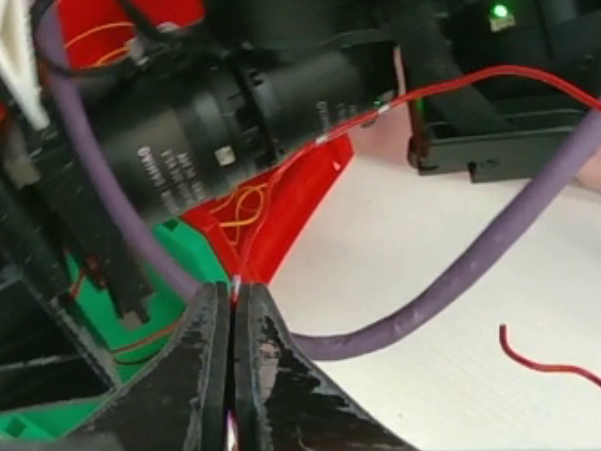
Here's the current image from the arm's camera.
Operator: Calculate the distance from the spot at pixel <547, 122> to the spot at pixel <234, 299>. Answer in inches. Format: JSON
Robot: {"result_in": 5.5}
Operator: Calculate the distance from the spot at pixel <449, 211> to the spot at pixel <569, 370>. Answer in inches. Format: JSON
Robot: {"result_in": 4.7}
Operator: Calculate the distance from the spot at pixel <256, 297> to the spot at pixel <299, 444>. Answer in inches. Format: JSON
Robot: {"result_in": 2.2}
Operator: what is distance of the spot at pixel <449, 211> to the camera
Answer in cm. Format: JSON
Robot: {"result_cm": 50.4}
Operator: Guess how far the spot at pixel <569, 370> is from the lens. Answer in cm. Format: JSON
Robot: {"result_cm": 48.4}
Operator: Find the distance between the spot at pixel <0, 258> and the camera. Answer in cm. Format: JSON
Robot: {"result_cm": 21.3}
